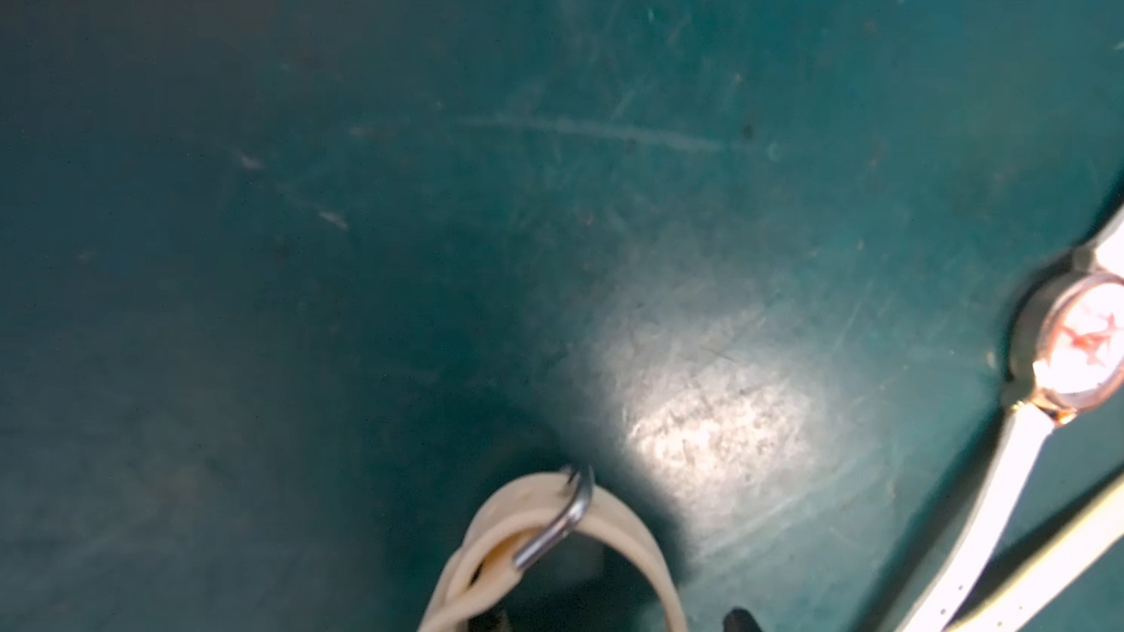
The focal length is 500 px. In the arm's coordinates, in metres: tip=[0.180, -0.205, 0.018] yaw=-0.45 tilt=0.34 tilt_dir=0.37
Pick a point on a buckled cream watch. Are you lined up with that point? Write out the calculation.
Buckled cream watch: at (649, 551)
Where the gripper would land: (607, 588)
Gap right in the image ≈ 0.006 m
Gap up in the image ≈ 0.013 m
Image right, in the arm's axes = (cos(yaw), sin(yaw)) = (cos(-0.45), sin(-0.45)) = (0.900, -0.435)
Image up, in the arm's axes = (-sin(yaw), cos(yaw)) = (0.435, 0.900)
Move = gap right × image right + gap up × image up = 0.006 × (0.900, -0.435) + 0.013 × (0.435, 0.900) = (0.011, 0.009) m
New position = tip + move = (0.180, -0.205) + (0.011, 0.009) = (0.191, -0.196) m
Distance to move = √(0.011² + 0.009²) = 0.014 m
Lined up (within 0.02 m)? 0.014 < 0.02, so yes
